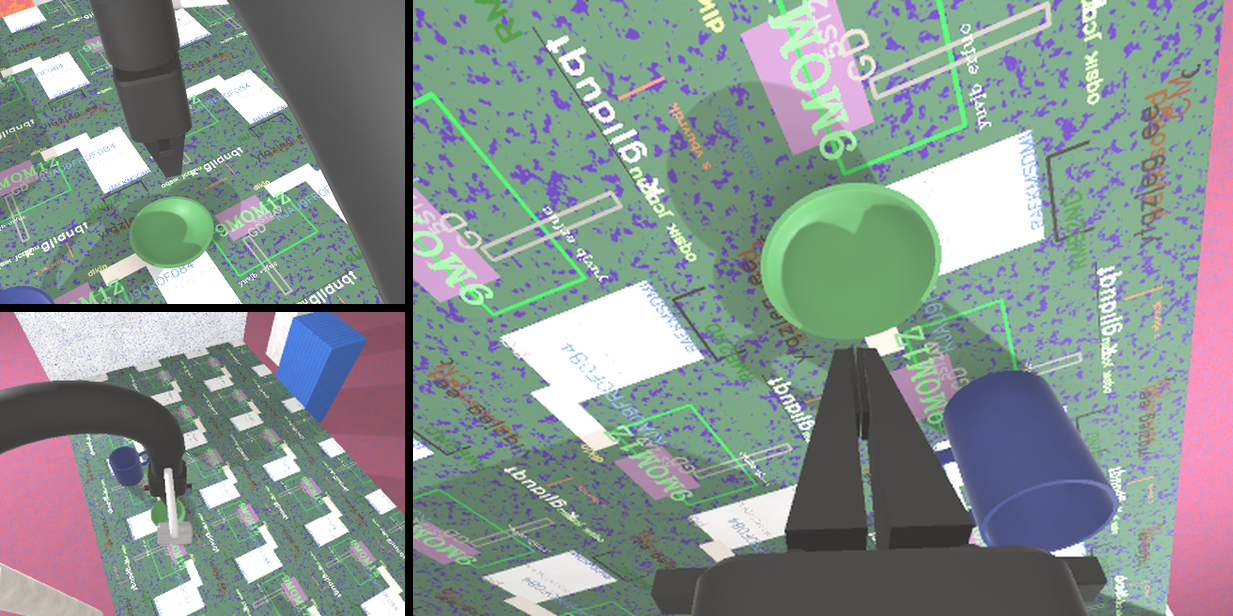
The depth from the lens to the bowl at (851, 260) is 25.6cm.
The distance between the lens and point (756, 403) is 32.0cm.
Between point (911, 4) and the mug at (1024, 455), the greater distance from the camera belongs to the mug at (1024, 455).
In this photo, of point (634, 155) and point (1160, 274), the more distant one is point (1160, 274).
